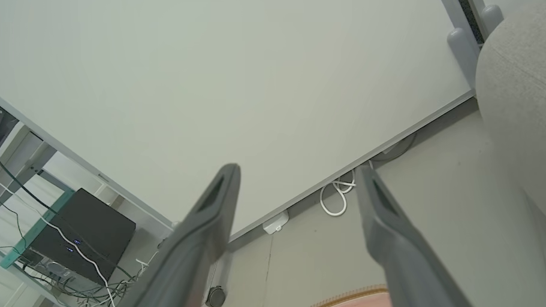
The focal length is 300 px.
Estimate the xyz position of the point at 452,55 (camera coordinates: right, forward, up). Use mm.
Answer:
(419, 645, 229)

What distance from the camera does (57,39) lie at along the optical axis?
68.8 cm

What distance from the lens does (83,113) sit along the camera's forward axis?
0.788 m

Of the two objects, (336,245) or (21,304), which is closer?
(336,245)

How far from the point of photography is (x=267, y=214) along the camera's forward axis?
3.115ft

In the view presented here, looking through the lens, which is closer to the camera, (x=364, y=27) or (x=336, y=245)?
(x=364, y=27)

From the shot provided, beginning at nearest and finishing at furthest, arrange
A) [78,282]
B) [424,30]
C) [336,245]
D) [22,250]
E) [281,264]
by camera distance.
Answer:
[424,30]
[336,245]
[281,264]
[22,250]
[78,282]

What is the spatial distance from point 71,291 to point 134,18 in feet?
6.201

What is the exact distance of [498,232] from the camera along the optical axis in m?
0.499

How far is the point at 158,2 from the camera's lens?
63.1 cm

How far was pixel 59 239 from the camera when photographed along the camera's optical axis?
5.729 feet

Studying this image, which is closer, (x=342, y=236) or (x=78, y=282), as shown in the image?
(x=342, y=236)

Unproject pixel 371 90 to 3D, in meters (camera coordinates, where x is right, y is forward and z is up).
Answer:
(0.241, 0.704, 0.155)

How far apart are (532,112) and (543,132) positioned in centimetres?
2.5

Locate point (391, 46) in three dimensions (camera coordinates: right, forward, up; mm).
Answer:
(268, 646, 244)

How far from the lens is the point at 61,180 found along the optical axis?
6.683ft

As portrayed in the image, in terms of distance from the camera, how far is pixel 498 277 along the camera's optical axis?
0.452 meters

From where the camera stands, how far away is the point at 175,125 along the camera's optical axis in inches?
31.08

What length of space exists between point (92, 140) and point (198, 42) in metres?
0.420

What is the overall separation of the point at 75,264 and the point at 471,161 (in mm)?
2042

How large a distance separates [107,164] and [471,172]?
96.0 centimetres

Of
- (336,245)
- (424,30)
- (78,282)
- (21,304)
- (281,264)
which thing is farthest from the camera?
(21,304)

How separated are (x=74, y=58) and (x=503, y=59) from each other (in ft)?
2.754
